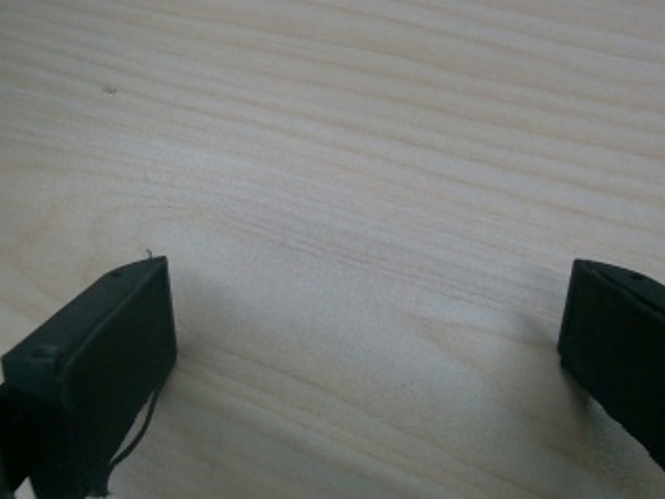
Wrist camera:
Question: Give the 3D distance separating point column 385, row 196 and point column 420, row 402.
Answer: 2.1 in

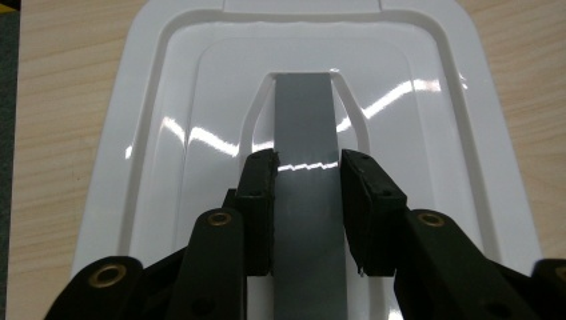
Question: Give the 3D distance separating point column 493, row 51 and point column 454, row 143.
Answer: 2.3 in

